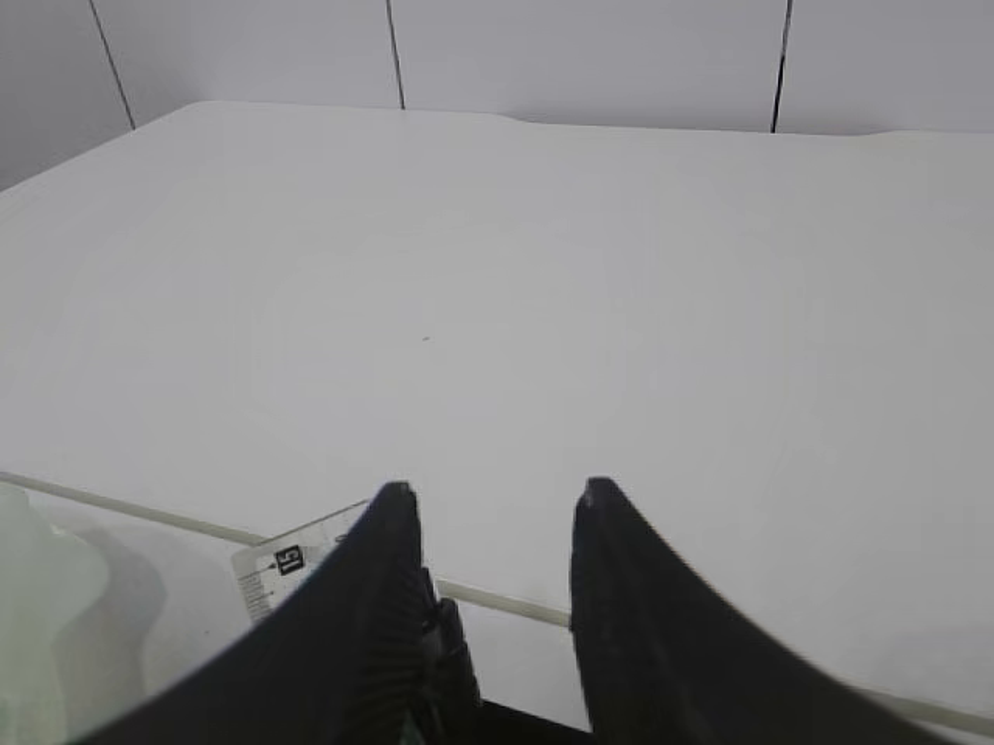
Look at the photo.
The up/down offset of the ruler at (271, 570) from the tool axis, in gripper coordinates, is 3.4 cm down.
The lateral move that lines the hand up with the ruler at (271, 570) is 4.5 cm to the left.
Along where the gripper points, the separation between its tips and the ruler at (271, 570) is 2.5 cm.
